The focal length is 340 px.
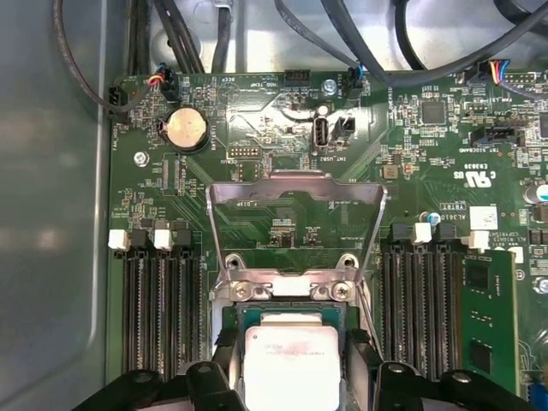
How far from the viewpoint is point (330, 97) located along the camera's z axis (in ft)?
0.56

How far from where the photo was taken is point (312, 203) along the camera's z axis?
16.7cm

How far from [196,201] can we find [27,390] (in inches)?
3.81

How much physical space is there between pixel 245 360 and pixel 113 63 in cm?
16.0

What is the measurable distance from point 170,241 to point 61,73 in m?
0.08

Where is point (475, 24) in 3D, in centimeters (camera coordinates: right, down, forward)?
(11.2, -10.2, 18.5)

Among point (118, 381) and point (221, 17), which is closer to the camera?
point (118, 381)

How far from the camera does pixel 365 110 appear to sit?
6.66 inches

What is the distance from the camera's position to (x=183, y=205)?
16.8cm

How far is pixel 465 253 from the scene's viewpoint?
0.15m

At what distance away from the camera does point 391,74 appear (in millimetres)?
158

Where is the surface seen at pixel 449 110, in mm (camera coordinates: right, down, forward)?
(89, -50, 168)

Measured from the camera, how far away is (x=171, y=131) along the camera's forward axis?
16.5 centimetres

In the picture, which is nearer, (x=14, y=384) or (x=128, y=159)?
(x=14, y=384)

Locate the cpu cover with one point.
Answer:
(295,184)

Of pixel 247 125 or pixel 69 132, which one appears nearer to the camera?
pixel 69 132

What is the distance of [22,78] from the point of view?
11.4 centimetres
